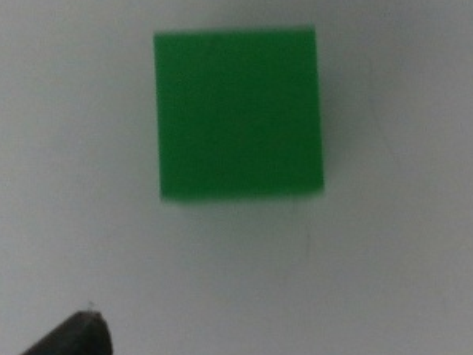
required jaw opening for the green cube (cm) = 5.0
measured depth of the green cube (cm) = 21.9
